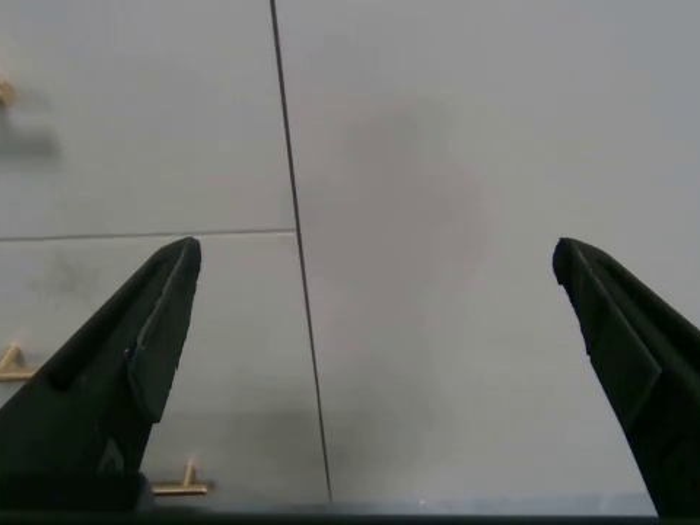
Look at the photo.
Q1. How far off is the spot at pixel [66, 309] from whoever took this picture?
[1] 53 cm [2] 37 cm
A1. [2] 37 cm

Q2. Guess how far the spot at pixel [498, 70] is from the lens.
[1] 14 cm [2] 26 cm
A2. [2] 26 cm

Q3. Estimate the distance from the camera to the spot at pixel [102, 183].
[1] 9 cm [2] 16 cm [3] 30 cm [4] 5 cm
A3. [3] 30 cm

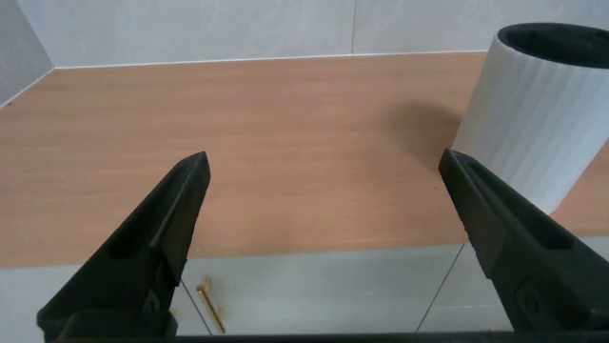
Q4. How far off is the holder at [538, 113] from whoever took this picture?
[1] 32 cm [2] 21 cm
A4. [1] 32 cm

Q5. Guess how far the spot at pixel [425, 312] is from the lens.
[1] 185 cm [2] 58 cm [3] 32 cm [4] 104 cm
A5. [2] 58 cm

Q6. Estimate the distance from the camera to the spot at pixel [273, 85].
[1] 41 cm [2] 216 cm [3] 124 cm [4] 71 cm
A6. [4] 71 cm

